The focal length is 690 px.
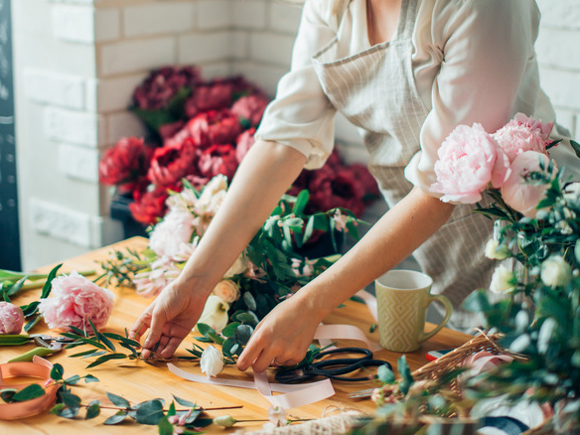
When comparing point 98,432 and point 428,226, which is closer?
point 98,432

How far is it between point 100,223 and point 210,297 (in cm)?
105

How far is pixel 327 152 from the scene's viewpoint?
1259mm

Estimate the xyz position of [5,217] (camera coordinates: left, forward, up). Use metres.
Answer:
(0.91, 2.28, 0.00)

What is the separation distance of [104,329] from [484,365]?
23.4 inches

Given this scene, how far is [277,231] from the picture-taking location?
115 cm

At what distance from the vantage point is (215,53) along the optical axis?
2.25 meters

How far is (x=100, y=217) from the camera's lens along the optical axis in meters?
2.07

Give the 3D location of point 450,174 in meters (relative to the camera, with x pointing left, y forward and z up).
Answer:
(-0.19, 0.81, 0.05)

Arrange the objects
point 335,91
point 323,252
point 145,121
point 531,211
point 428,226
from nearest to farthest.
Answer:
point 531,211 → point 428,226 → point 335,91 → point 323,252 → point 145,121

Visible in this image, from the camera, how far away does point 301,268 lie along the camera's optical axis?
1166 mm

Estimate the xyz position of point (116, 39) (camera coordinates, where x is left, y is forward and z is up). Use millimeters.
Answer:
(482, 1960, 497)

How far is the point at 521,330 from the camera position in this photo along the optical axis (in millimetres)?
592

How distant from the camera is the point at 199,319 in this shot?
1.10m

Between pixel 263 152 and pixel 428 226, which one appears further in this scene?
pixel 263 152

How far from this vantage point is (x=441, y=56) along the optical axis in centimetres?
103

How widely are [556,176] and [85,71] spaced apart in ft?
5.08

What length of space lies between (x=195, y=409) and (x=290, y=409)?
0.12 meters

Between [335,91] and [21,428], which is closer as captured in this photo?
[21,428]

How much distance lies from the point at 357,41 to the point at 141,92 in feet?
3.39

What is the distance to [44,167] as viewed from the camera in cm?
217

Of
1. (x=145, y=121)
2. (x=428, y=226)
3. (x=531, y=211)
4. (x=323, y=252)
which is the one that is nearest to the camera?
(x=531, y=211)

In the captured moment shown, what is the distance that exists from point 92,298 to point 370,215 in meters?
1.10
